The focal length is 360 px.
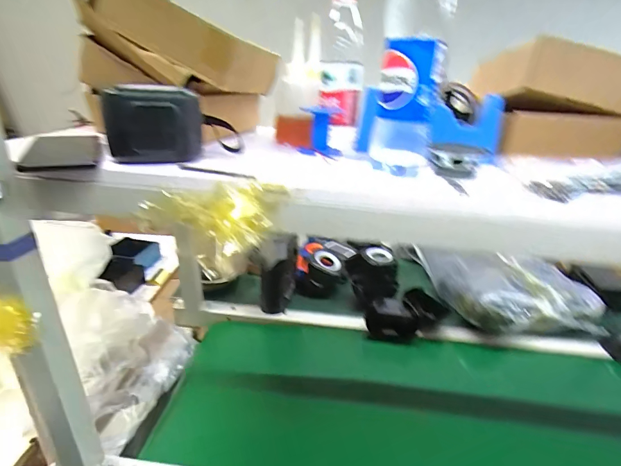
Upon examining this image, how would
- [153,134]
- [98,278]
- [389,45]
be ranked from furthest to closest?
[98,278] → [153,134] → [389,45]

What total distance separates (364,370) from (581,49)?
772mm

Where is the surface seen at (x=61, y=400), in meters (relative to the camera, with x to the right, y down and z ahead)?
(-0.361, 0.242, 0.526)

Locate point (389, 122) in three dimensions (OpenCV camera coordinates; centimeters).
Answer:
(8.5, -12.0, 39.2)

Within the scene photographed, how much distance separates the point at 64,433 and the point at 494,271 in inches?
40.37

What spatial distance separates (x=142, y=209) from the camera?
40.7 centimetres

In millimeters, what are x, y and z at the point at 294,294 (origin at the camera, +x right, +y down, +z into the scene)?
(-47, 186, 1089)

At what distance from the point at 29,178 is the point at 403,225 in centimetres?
41.1

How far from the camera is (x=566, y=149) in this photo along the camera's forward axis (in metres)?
0.530

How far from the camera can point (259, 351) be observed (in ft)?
3.008

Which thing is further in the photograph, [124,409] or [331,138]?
[124,409]

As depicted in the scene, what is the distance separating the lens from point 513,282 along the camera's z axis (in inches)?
39.29

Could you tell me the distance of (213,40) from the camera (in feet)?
1.580

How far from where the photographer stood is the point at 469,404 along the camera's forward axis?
0.730m

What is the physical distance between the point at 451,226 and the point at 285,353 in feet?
2.100

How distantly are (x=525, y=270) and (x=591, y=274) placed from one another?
0.171 meters

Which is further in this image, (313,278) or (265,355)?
(313,278)

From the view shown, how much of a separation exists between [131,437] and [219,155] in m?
0.576

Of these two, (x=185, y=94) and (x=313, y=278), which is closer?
(x=185, y=94)

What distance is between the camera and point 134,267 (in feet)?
3.265

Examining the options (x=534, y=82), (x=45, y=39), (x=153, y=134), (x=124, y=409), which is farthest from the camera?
(x=124, y=409)

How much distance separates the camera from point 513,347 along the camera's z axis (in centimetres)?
92.2

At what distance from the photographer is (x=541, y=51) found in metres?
0.458
